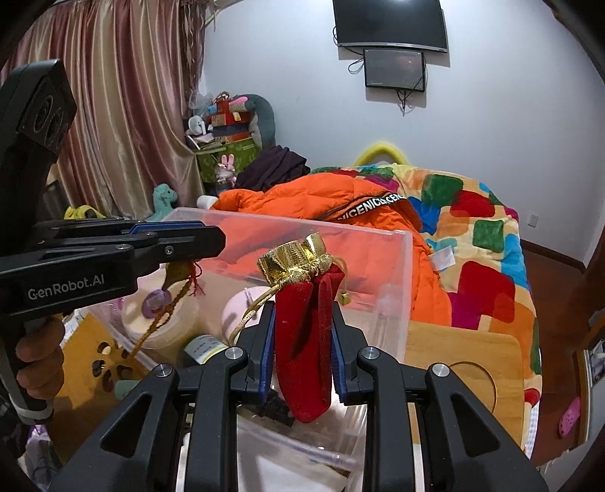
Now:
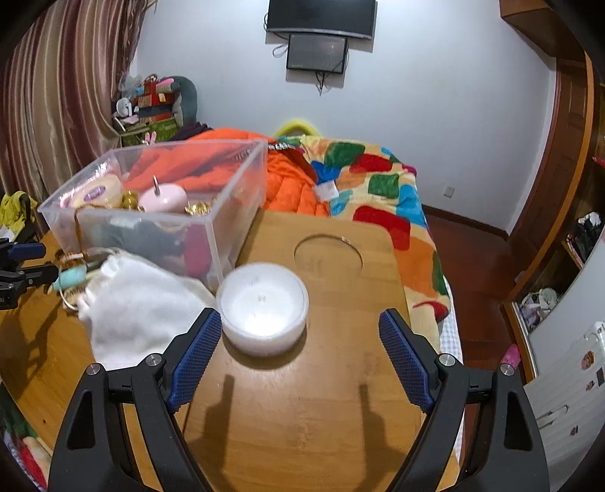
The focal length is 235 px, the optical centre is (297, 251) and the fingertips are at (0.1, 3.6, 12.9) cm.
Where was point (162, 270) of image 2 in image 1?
[278, 460]
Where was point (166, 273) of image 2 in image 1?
[284, 466]
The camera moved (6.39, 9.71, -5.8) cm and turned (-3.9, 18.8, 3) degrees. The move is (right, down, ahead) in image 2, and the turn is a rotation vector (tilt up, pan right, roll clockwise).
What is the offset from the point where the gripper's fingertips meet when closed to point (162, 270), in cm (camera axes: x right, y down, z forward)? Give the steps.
Match in image 1: (278, 460)
Lens distortion: too large to triangulate
Estimated depth: about 14.7 cm
Right of the camera: about -9.7 cm
Down from the camera: about 1.4 cm
From the fingertips = (right, down, depth) - fingertips = (-9.7, 1.4, 14.7) - (0.1, 3.6, 12.9) = (-9.8, -2.2, 1.8) cm
If I closed now, would that point be between the fingertips? no
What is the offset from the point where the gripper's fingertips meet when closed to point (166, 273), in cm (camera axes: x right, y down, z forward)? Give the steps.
Match in image 1: (284, 466)
Lens distortion: too large to triangulate
Estimated depth: about 14.6 cm
Right of the camera: about -9.3 cm
Down from the camera: about 1.6 cm
From the fingertips = (right, down, depth) - fingertips = (-9.3, 1.6, 14.6) - (0.1, 3.6, 12.9) = (-9.4, -2.0, 1.7) cm
If I closed now, would that point be between the fingertips? no
